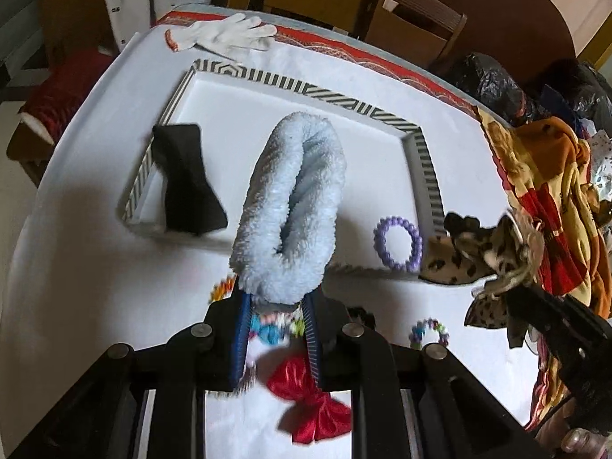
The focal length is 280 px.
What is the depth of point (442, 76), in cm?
85.4
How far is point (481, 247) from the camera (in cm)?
10.6
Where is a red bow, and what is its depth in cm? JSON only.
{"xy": [308, 403], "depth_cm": 18.5}
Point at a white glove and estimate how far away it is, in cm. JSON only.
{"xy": [224, 32], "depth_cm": 38.3}
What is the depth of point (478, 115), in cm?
54.6
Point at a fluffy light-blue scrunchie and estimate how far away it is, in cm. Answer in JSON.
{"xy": [292, 211], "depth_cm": 10.0}
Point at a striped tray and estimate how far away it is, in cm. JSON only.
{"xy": [313, 90], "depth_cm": 33.1}
